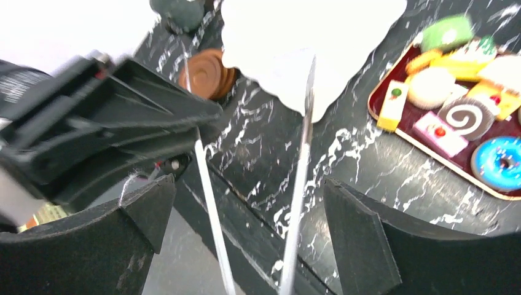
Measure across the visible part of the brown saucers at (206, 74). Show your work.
Real size ≈ 10.4 cm
Opposite edges: (189, 77), (236, 71)
Apparent size = √((236 - 189)² + (77 - 71)²) = 47 px
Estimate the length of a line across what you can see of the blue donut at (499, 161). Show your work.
Real size ≈ 6.7 cm
Opposite edges: (495, 137), (495, 189)
Apparent size = 189 - 137 = 52 px
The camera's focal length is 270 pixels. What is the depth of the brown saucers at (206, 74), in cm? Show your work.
Depth = focal length · real size / apparent size = 270 · 10.4 / 47 = 59.7 cm
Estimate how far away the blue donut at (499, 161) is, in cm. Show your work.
Depth = focal length · real size / apparent size = 270 · 6.7 / 52 = 34.8 cm
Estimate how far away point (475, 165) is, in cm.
35.2
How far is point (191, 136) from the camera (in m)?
0.203
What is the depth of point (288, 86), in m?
0.495
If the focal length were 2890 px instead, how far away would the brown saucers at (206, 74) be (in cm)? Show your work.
Depth = focal length · real size / apparent size = 2890 · 10.4 / 47 = 639.5 cm
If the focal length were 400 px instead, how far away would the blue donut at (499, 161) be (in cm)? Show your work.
Depth = focal length · real size / apparent size = 400 · 6.7 / 52 = 51.5 cm
